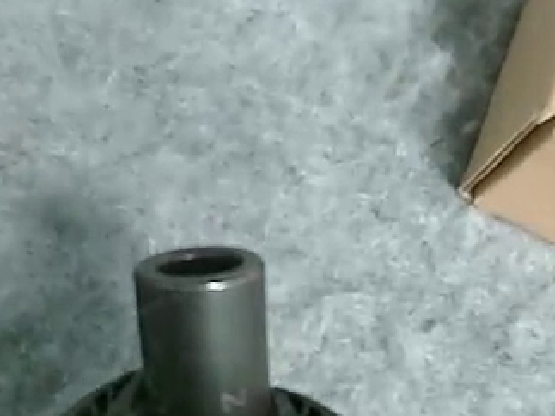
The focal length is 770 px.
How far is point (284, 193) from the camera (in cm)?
17.8
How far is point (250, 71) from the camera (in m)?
0.187
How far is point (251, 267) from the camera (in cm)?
10.7
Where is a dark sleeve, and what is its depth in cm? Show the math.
Pixel: (200, 341)
Endpoints: (142, 381), (269, 375)
Size in the image = sqrt((269 - 142)**2 + (381 - 375)**2) = 127 px
Actual size ~ 1.8 cm
Depth = focal length * actual size / size in the image = 770 * 1.8 / 127 = 10.9 cm
